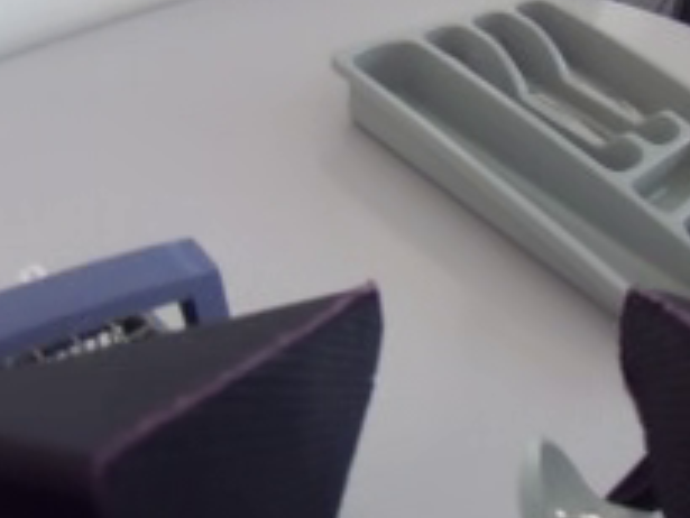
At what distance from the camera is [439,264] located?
1.731 feet

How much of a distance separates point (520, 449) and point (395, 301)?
5.08 inches

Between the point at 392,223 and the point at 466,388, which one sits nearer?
the point at 466,388

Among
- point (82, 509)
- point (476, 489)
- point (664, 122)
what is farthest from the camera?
point (664, 122)

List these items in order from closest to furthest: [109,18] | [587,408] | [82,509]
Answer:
[82,509] < [587,408] < [109,18]

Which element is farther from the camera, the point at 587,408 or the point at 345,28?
the point at 345,28

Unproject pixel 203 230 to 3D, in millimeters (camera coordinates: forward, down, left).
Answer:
(527, -18, 99)

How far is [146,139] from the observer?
1.944 feet

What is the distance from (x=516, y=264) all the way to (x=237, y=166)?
223 millimetres

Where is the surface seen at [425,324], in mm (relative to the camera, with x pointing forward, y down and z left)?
(486, 42, -50)

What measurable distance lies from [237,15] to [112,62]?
156mm

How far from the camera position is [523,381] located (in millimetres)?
457

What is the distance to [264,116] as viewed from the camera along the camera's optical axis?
633mm

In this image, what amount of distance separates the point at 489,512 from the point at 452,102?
0.359 m

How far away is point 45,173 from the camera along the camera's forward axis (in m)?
0.551

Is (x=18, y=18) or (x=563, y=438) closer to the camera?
(x=563, y=438)

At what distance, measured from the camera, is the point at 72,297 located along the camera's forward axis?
0.198m

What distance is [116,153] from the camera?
0.576 meters

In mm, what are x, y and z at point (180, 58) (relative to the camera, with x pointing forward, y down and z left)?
(684, -179, 158)

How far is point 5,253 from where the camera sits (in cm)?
48.9

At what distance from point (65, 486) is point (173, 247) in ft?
0.591

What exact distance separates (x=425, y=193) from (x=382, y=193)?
1.34 inches

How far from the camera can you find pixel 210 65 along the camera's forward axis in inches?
26.72
